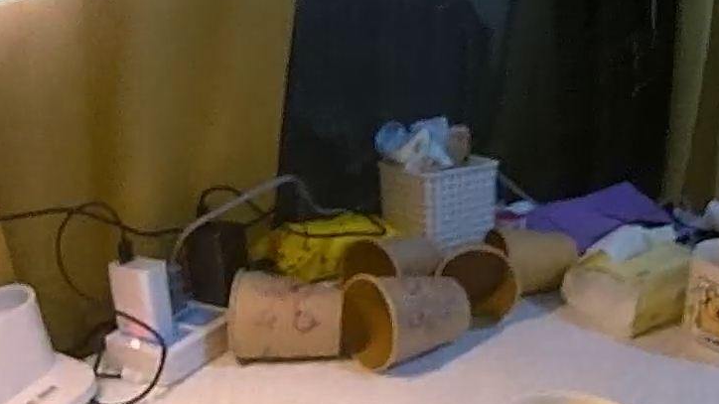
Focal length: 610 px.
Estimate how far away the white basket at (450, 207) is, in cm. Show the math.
Actual span ≈ 12.2 cm
Opposite edges: (382, 206), (496, 201)
Span in the image = √((496 − 382)² + (206 − 201)²) = 114 px
Depth = focal length × actual span ÷ span in the image = 610 × 12.2 ÷ 114 = 65.3 cm
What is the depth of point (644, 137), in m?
1.20
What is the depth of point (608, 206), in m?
0.74
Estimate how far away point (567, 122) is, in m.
1.25
